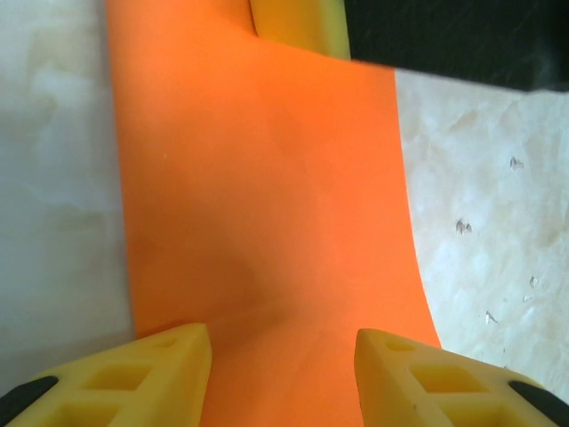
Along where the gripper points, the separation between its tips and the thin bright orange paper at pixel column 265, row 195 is 1.0 in.
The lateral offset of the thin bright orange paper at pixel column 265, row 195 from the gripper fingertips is 0.2 in to the left.
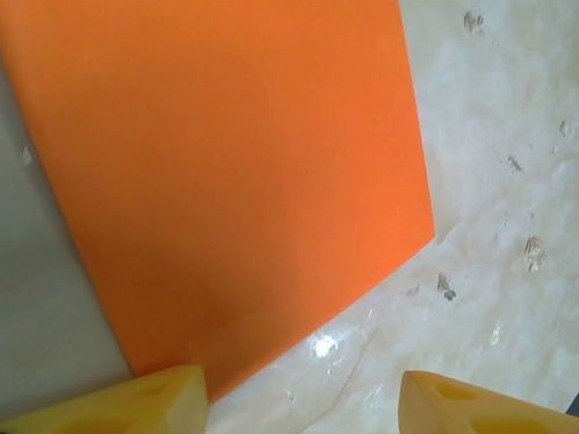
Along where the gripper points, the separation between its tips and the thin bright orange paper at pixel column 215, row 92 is 0.9 in.
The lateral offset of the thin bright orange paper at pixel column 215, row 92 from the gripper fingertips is 0.7 in to the left.
